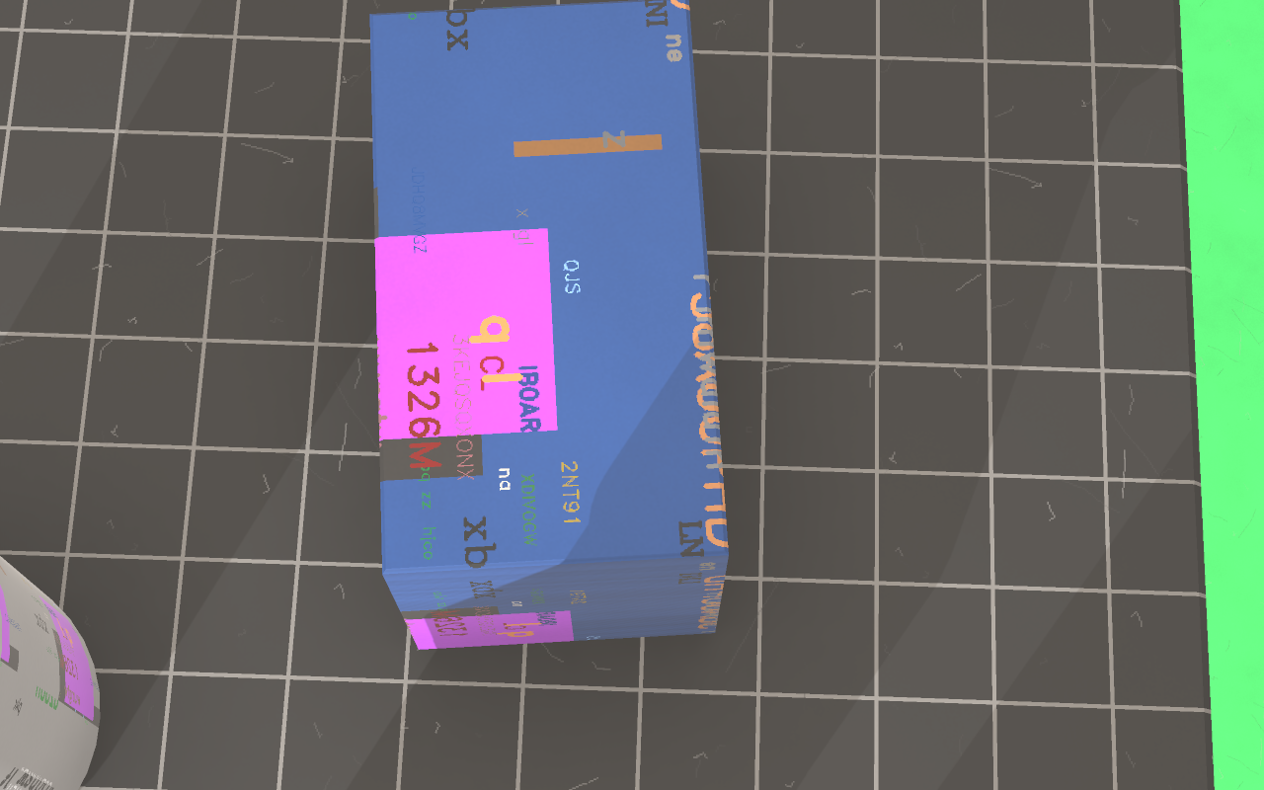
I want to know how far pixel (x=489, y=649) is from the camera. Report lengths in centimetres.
47.0 cm.

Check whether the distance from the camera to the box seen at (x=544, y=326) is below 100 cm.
Yep.

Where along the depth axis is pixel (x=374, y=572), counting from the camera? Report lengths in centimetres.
47.5 cm.

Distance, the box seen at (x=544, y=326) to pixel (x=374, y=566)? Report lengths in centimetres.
8.8 cm.

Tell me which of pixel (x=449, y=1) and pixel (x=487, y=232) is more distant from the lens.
Pixel (x=449, y=1).

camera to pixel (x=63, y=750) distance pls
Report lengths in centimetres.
43.5 cm.

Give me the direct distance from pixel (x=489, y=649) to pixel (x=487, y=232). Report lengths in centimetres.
9.9 cm.

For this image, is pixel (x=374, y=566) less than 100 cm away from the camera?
Yep.

